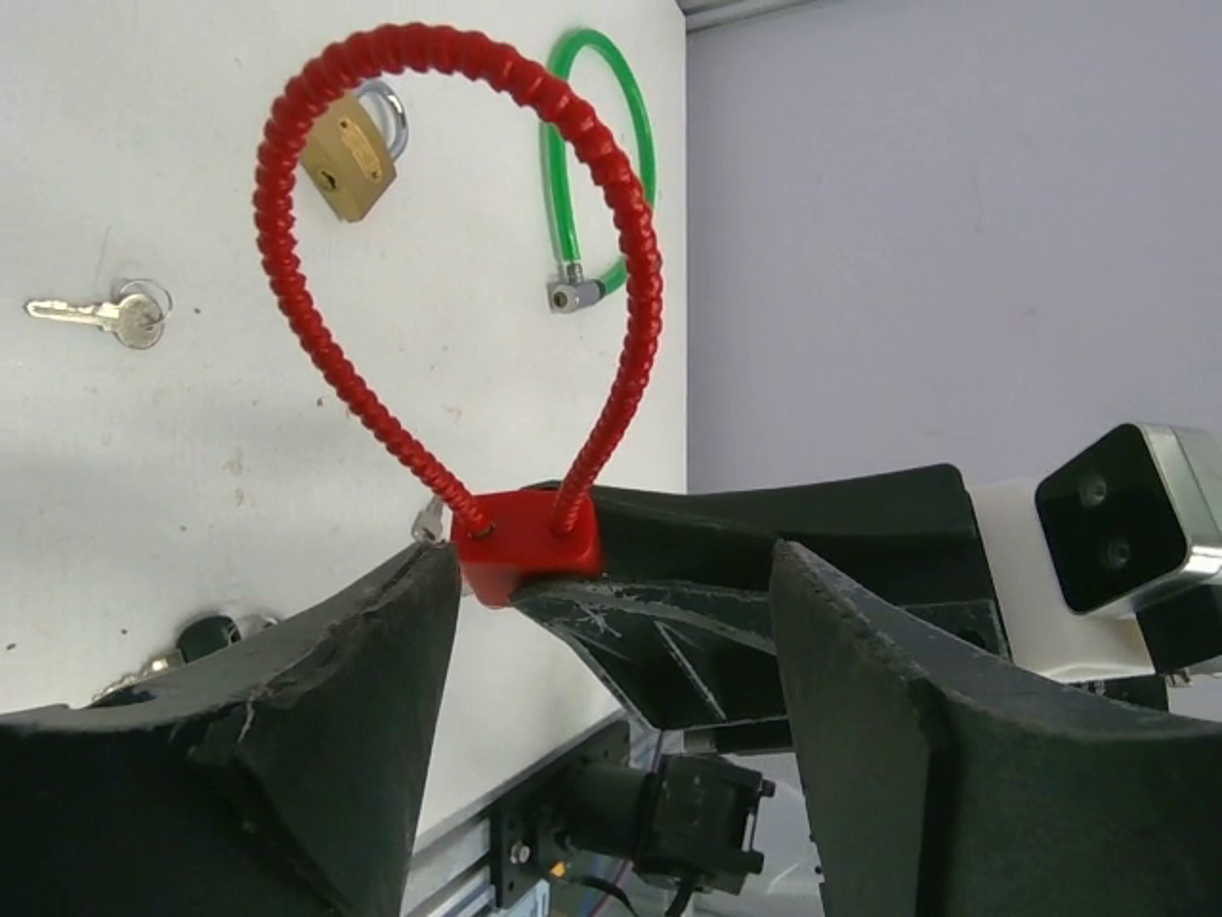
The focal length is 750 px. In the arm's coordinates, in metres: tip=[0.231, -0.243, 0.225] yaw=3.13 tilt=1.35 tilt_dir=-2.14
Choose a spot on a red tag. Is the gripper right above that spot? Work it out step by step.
Red tag: pixel (520, 553)
Going straight down, the gripper lands at: (6, 546)
Offset right in the image ≈ 0.008 m
Offset up in the image ≈ 0.000 m
Image right, in the arm's axes = (cos(yaw), sin(yaw)) = (cos(3.13), sin(3.13)) = (-1.000, 0.012)
Image up, in the arm's axes = (-sin(yaw), cos(yaw)) = (-0.012, -1.000)
Move = offset right × image right + offset up × image up = 0.008 × (-1.000, 0.012) + 0.000 × (-0.012, -1.000) = (-0.008, 0.000) m
Goal = tip + move = (0.231, -0.243) + (-0.008, 0.000) = (0.223, -0.243) m
Length of the move = √((-0.008)² + 0.000²) = 0.008 m
Lined up (within 0.02 m)? 0.008 < 0.02, so yes
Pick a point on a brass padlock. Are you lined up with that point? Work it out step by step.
Brass padlock: pixel (346, 157)
Going straight down, the gripper lands at: (6, 546)
Offset right in the image ≈ 0.109 m
Offset up in the image ≈ 0.177 m
Image right, in the arm's axes = (cos(yaw), sin(yaw)) = (cos(3.13), sin(3.13)) = (-1.000, 0.012)
Image up, in the arm's axes = (-sin(yaw), cos(yaw)) = (-0.012, -1.000)
Move = offset right × image right + offset up × image up = 0.109 × (-1.000, 0.012) + 0.177 × (-0.012, -1.000) = (-0.111, -0.176) m
Goal = tip + move = (0.231, -0.243) + (-0.111, -0.176) = (0.120, -0.419) m
Length of the move = √((-0.111)² + (-0.176)²) = 0.208 m
Lined up (within 0.02 m)? 0.208 ≥ 0.02, so no
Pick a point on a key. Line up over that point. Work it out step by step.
Key: pixel (134, 319)
Going straight down, the gripper lands at: (6, 546)
Offset right in the image ≈ 0.032 m
Offset up in the image ≈ 0.081 m
Image right, in the arm's axes = (cos(yaw), sin(yaw)) = (cos(3.13), sin(3.13)) = (-1.000, 0.012)
Image up, in the arm's axes = (-sin(yaw), cos(yaw)) = (-0.012, -1.000)
Move = offset right × image right + offset up × image up = 0.032 × (-1.000, 0.012) + 0.081 × (-0.012, -1.000) = (-0.033, -0.081) m
Goal = tip + move = (0.231, -0.243) + (-0.033, -0.081) = (0.198, -0.324) m
Length of the move = √((-0.033)² + (-0.081)²) = 0.087 m
Lined up already (within 0.02 m)? 0.087 ≥ 0.02, so no
